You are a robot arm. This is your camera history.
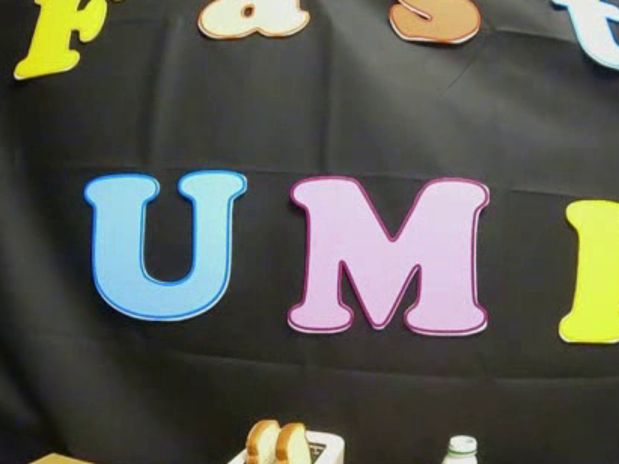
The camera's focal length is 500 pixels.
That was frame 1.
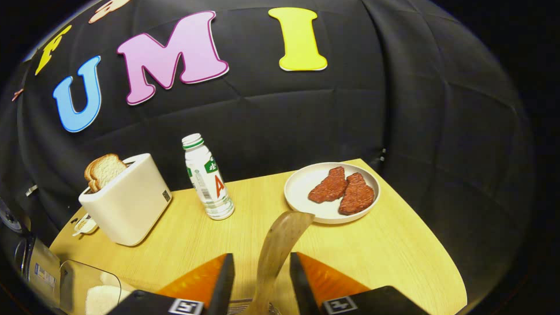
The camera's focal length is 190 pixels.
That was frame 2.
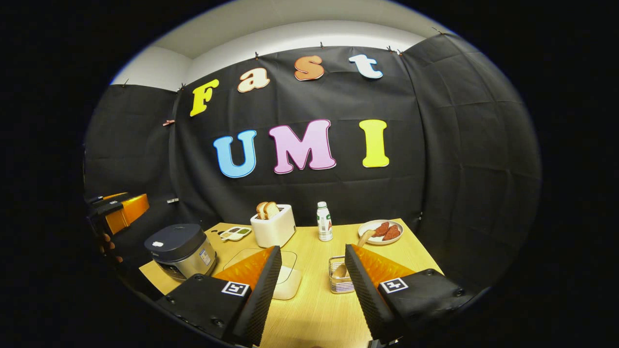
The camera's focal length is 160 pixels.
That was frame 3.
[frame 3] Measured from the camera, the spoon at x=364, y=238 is 362 millimeters away.
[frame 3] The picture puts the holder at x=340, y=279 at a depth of 298 millimeters.
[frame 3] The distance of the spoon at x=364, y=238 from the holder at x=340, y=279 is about 142 millimeters.
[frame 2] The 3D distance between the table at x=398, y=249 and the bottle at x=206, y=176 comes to 364 millimeters.
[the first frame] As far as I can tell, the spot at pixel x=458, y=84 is 920 millimeters from the camera.
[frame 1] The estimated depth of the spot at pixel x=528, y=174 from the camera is 874 millimeters.
